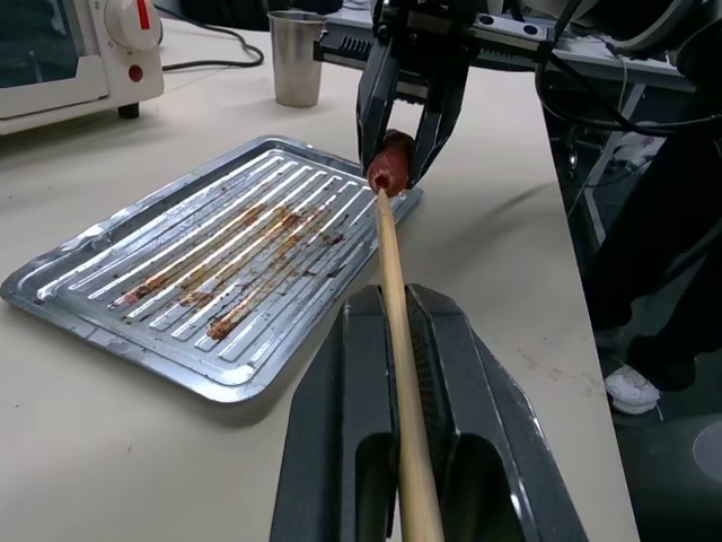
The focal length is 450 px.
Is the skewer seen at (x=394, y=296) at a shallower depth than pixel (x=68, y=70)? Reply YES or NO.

YES

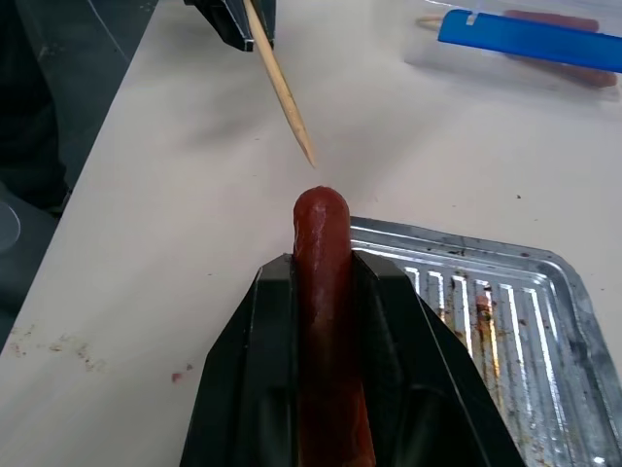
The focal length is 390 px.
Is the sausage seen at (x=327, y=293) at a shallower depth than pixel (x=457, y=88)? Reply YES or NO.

YES

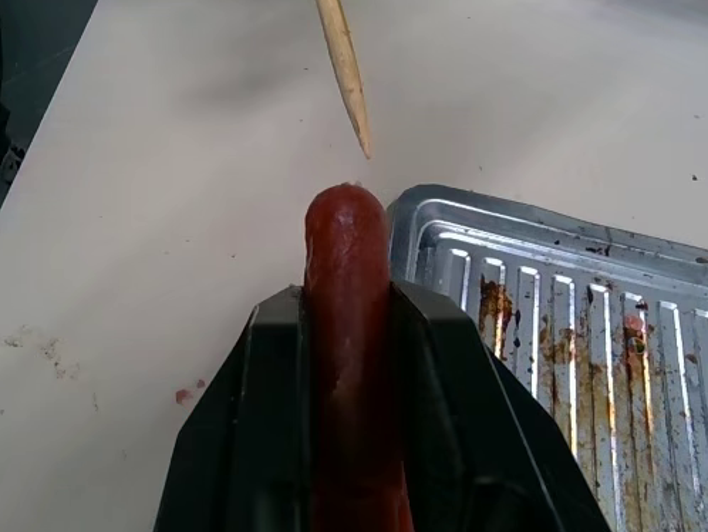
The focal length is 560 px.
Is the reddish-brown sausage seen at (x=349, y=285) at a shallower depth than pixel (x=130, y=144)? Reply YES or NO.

YES

